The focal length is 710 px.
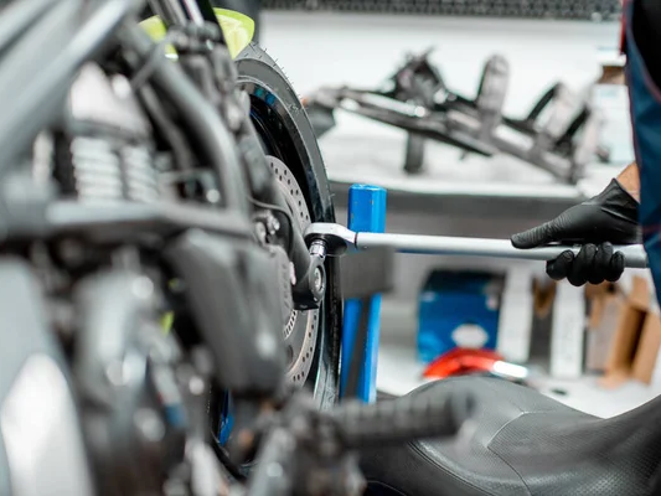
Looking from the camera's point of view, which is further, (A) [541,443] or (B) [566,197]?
(B) [566,197]

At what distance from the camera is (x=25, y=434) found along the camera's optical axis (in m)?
0.35

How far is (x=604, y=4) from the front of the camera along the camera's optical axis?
2.20 metres

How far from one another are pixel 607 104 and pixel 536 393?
1284 millimetres

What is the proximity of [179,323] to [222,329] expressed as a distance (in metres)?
0.06

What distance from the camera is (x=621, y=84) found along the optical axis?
208 cm

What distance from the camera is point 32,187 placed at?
1.22 ft

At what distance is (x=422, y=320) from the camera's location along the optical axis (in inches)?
80.5

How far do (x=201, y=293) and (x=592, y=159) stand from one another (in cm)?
182

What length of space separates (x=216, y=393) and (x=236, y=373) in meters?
0.47

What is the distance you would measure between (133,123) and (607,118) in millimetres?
1844

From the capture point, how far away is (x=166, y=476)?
423 millimetres

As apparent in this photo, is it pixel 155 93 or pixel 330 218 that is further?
pixel 330 218

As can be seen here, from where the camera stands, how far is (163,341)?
0.42 m

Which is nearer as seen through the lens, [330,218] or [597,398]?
[330,218]

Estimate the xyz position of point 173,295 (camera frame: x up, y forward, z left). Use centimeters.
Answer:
(-3, 47, 10)

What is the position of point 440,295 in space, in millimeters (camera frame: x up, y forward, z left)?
(-137, 2038, -316)

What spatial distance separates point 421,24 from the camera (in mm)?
2337

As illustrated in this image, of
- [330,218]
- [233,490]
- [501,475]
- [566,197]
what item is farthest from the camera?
[566,197]

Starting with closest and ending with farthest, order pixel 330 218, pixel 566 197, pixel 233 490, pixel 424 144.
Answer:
pixel 233 490
pixel 330 218
pixel 566 197
pixel 424 144

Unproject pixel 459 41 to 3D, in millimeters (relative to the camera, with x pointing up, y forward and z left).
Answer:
(678, 2335, -424)

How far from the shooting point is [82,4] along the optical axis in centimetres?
46

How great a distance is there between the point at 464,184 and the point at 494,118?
21cm
